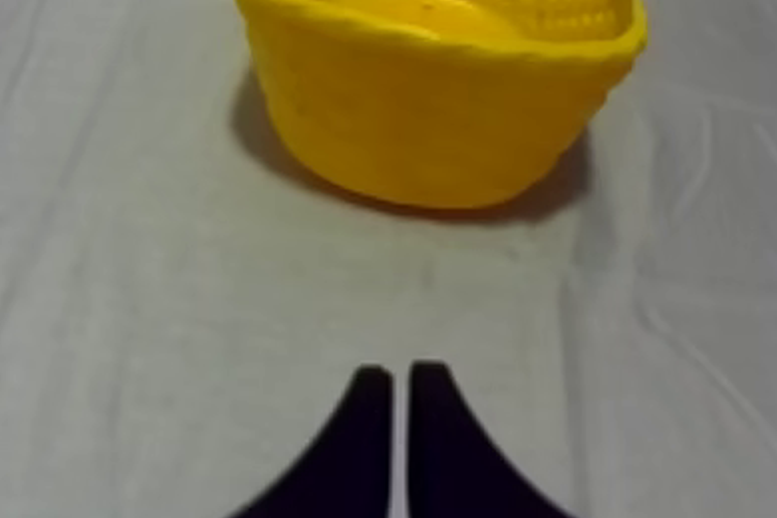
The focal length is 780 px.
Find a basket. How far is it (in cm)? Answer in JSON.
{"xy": [417, 112], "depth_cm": 30.0}
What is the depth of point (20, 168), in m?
0.327
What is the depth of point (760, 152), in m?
0.454
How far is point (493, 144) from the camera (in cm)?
31.8
